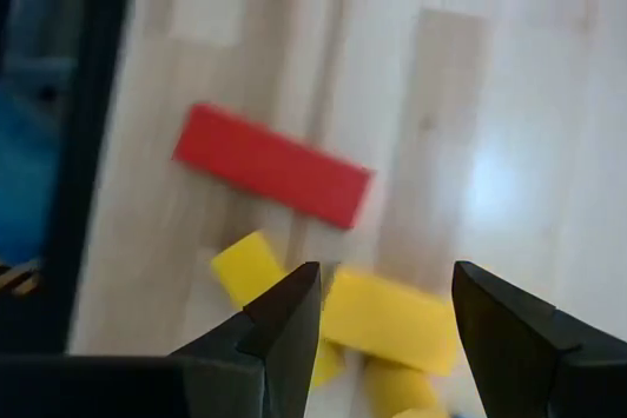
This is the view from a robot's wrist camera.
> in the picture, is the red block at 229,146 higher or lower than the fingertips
higher
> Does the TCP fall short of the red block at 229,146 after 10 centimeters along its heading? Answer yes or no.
no
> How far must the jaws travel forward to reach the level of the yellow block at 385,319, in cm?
3.8 centimeters
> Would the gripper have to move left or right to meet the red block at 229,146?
left
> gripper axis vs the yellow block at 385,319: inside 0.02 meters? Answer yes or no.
no
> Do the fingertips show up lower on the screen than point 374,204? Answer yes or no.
yes
